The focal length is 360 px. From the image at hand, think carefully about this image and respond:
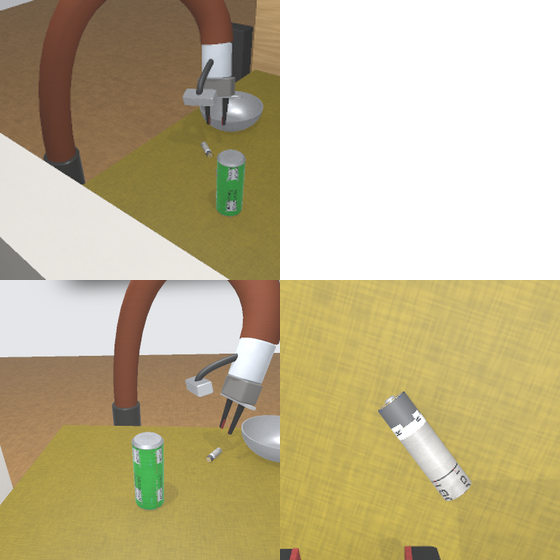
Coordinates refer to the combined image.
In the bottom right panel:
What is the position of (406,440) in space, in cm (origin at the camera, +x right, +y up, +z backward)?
(-0.6, -0.8, -15.3)

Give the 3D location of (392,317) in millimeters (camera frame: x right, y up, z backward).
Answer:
(-12, 44, -157)

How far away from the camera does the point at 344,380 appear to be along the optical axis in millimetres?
162

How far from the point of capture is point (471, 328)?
0.516 ft

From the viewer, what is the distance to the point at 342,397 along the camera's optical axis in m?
0.163

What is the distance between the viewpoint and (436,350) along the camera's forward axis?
0.159 metres

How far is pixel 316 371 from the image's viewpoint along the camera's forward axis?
0.529ft

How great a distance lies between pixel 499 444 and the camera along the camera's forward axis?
0.167m

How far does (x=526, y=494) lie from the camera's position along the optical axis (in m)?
0.171

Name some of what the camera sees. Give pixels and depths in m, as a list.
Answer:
- battery (425, 446): 0.153 m

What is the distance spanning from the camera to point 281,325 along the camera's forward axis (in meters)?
0.158
